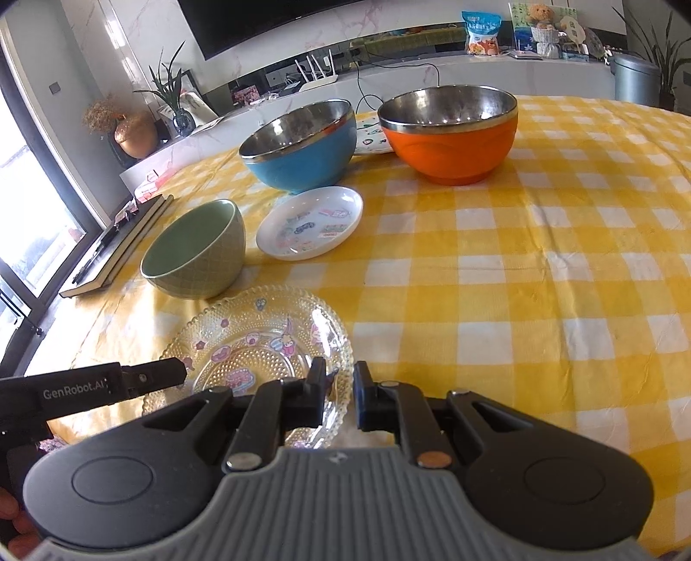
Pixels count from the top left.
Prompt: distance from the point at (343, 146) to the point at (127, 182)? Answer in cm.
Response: 245.8 centimetres

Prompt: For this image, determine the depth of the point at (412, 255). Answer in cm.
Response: 22.8 centimetres

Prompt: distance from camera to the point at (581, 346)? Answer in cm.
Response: 14.1 centimetres

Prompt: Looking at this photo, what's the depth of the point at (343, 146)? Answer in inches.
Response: 11.5 inches

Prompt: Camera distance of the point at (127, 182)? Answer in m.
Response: 1.985 metres

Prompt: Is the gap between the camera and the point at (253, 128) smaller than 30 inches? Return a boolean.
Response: false

